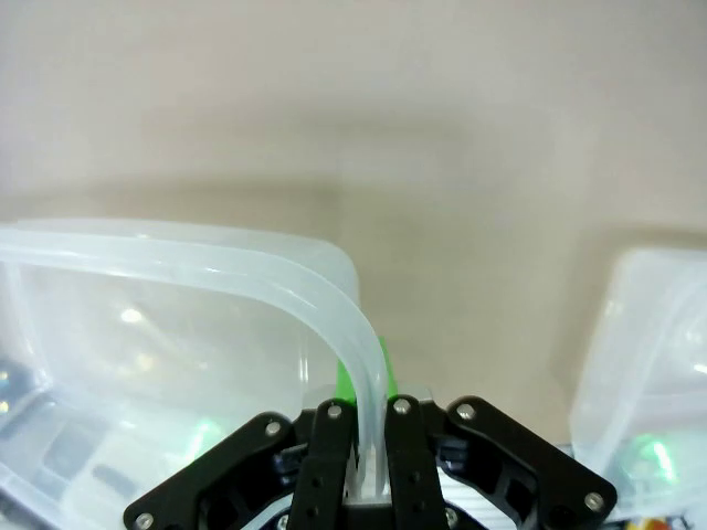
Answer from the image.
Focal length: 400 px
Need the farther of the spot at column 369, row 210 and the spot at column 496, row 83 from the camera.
The spot at column 369, row 210.
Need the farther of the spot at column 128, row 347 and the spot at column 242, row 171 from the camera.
The spot at column 128, row 347.
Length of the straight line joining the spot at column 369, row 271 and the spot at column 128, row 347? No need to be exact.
21 centimeters.
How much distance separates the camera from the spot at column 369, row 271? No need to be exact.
26 centimeters.
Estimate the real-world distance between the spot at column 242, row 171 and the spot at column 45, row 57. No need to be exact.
21 centimeters.
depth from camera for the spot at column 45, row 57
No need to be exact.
22 centimeters.
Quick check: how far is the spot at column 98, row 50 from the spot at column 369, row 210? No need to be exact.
23 centimeters.
